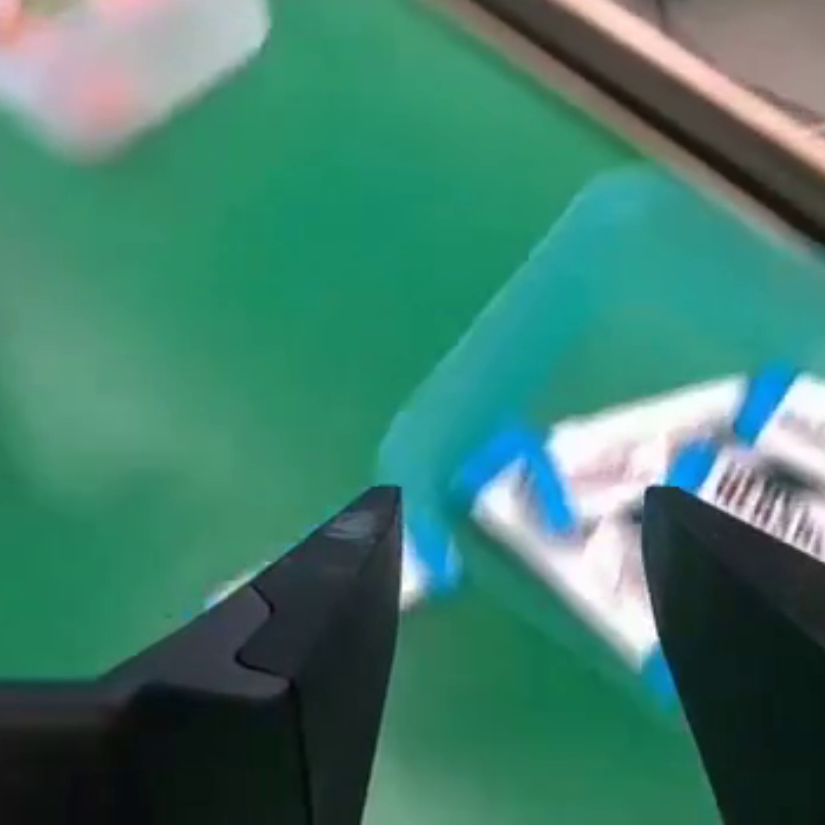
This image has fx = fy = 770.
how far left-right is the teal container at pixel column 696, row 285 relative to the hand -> Right: 6.5 centimeters
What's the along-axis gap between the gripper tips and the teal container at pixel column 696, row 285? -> 15.8 centimeters
